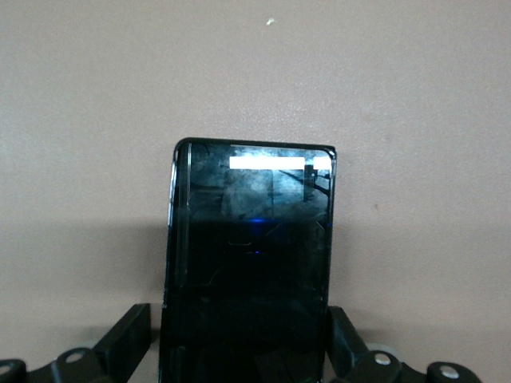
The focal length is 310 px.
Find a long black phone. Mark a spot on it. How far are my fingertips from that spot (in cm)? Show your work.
Where the fingertips would meet: at (238, 311), depth ≈ 16.4 cm
Long black phone: at (251, 263), depth ≈ 12.8 cm
Forward = object depth - fingertip depth = 12.8 - 16.4 = -3.6 cm
Right of the fingertips ≈ 0.8 cm
Down from the fingertips ≈ -3.4 cm
Total distance = √(forward² + right² + down²) = √((-3.6)² + 0.8² + (-3.4)²) = 5.0 cm
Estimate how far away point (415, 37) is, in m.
0.142
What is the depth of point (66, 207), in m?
0.143
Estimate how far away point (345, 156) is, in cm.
14.3
